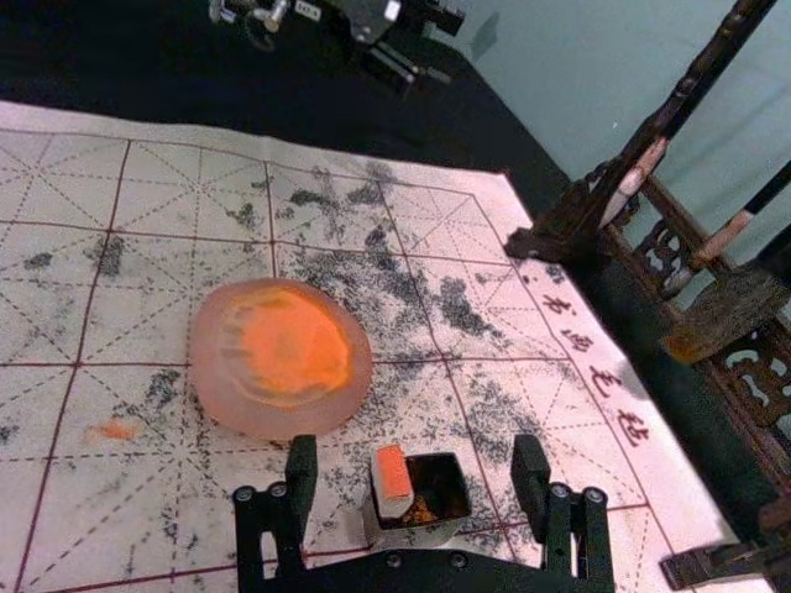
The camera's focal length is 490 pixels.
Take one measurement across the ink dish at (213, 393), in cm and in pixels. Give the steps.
True size ≈ 9.5 cm
Edge pixels: (191, 371), (370, 348)
Apparent size = √((370 - 191)² + (371 - 348)²) = 180 px
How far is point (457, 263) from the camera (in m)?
0.39
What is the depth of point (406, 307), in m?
0.33
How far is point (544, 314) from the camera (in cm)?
37.2
